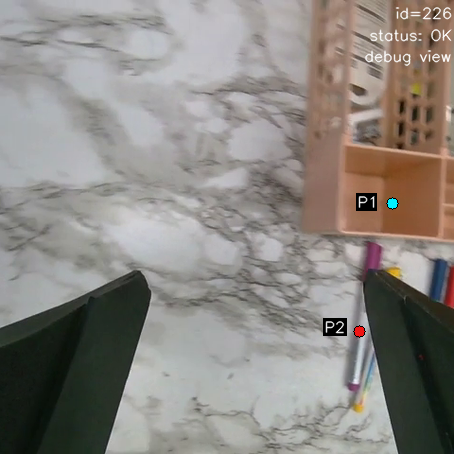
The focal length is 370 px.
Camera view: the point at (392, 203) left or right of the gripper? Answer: It's right for the point at (392, 203).
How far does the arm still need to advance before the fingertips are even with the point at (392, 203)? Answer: 0.157m more.
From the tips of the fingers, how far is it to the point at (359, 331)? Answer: roughly 0.229m
